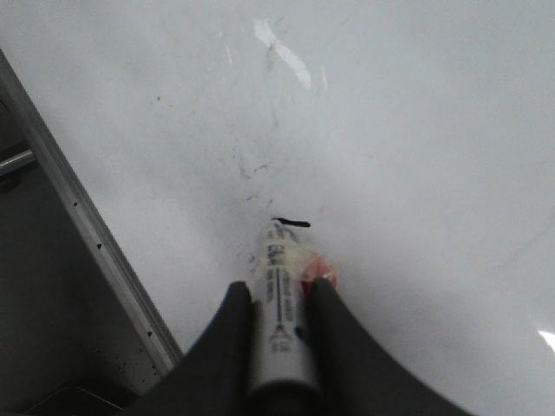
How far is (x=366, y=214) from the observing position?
0.18 metres

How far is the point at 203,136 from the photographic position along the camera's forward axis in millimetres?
218

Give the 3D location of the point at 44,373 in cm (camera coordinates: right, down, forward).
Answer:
(-55.6, 41.2, 100.9)

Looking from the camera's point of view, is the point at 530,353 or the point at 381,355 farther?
the point at 530,353

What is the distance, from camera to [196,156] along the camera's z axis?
22.1cm

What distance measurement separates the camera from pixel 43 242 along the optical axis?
1133 mm

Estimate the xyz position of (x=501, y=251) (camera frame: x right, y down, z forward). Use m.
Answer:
(0.080, 0.019, 0.154)

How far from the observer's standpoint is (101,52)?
0.25 metres

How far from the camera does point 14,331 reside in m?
1.04

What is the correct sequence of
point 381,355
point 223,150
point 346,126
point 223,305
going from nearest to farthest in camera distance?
1. point 381,355
2. point 223,305
3. point 346,126
4. point 223,150

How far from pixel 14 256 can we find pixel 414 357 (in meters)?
1.20

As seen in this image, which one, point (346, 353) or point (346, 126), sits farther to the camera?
point (346, 126)

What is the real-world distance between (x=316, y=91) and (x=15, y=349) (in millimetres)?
1135

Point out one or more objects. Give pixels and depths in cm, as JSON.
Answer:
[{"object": "marker", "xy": [279, 321], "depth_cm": 9.8}]

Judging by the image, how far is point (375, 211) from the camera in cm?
17.6

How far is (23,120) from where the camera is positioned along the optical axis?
0.29 meters

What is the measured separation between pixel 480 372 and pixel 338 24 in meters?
0.15

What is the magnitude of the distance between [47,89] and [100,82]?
0.05 metres
